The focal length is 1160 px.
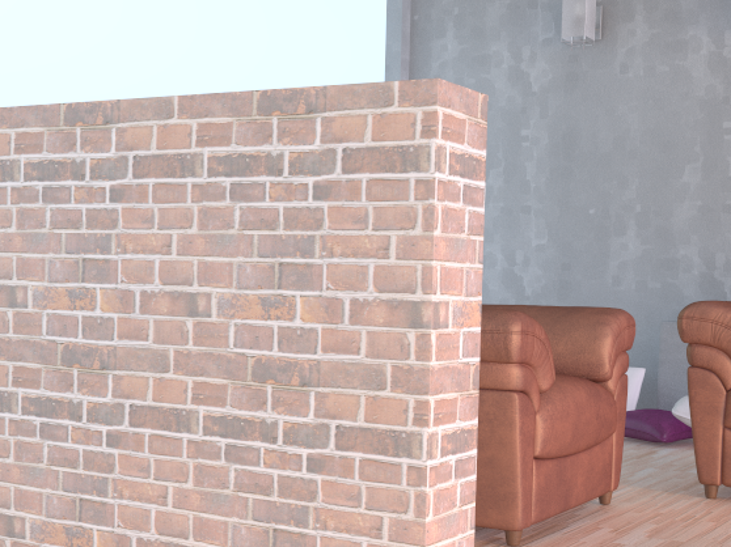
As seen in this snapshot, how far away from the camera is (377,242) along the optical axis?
7.11ft

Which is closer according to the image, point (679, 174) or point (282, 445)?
point (282, 445)

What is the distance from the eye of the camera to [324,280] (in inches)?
87.8

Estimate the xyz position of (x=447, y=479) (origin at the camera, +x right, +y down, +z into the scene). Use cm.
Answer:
(15, 39, 217)

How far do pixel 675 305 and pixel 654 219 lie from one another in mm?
436

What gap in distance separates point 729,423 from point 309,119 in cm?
206

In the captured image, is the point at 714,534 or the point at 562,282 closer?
the point at 714,534

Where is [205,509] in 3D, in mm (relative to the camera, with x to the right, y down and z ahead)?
(-328, 484, 2378)

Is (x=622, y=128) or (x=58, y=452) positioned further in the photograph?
(x=622, y=128)

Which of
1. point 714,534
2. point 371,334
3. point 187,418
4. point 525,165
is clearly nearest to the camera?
point 371,334

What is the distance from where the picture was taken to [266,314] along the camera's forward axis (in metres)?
2.30

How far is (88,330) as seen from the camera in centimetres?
256

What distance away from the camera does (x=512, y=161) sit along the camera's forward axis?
604 cm

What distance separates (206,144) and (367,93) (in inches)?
15.4

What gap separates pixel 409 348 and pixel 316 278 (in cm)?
24

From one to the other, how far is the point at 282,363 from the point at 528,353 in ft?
2.92

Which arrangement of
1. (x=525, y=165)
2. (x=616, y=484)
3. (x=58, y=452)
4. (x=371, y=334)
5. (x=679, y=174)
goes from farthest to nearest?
(x=525, y=165), (x=679, y=174), (x=616, y=484), (x=58, y=452), (x=371, y=334)

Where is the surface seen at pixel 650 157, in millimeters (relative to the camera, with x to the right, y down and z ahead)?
(1393, -567, 5643)

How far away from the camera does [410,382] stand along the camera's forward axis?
2124 millimetres

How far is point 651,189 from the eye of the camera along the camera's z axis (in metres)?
5.63

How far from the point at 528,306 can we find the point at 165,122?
1678 millimetres

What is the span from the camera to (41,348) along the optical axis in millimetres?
2636

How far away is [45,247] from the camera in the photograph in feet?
8.64
